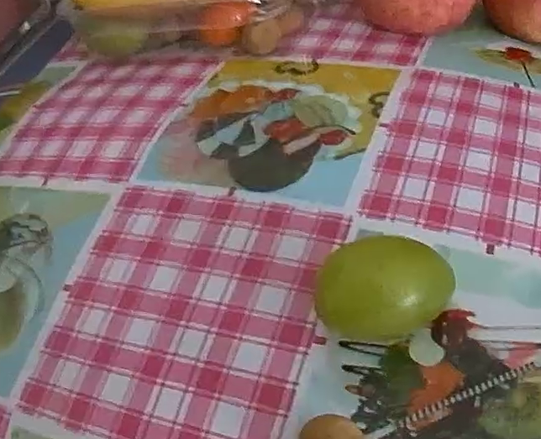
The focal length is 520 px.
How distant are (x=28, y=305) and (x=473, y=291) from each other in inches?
8.23

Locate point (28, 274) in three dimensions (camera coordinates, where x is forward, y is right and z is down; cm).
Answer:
(24.9, -12.8, 1.9)

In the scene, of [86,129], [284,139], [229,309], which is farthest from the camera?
[86,129]

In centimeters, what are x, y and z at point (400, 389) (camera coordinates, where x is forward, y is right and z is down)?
(17.7, 4.7, 6.2)

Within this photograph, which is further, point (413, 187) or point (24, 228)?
point (24, 228)

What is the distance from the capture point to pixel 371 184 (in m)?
0.241

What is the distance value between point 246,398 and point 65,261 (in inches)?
4.89

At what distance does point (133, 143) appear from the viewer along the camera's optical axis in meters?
0.291

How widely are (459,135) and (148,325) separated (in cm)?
17.5

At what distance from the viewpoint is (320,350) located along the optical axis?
19.3cm

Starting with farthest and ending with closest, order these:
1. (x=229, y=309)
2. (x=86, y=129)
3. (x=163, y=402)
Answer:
(x=86, y=129), (x=229, y=309), (x=163, y=402)

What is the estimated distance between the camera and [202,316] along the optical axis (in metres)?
0.212

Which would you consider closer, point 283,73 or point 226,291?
point 226,291

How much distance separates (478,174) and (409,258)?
0.086m

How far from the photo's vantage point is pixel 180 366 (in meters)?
0.200

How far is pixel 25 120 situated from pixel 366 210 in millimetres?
257

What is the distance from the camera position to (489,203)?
0.733 feet

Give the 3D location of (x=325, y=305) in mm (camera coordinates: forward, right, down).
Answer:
(177, 19, 30)

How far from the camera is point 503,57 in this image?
12.08 inches

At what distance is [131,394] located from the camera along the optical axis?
195mm

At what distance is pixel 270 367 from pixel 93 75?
275mm

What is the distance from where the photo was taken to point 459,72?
29.4 cm

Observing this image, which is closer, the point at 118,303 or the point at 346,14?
the point at 118,303
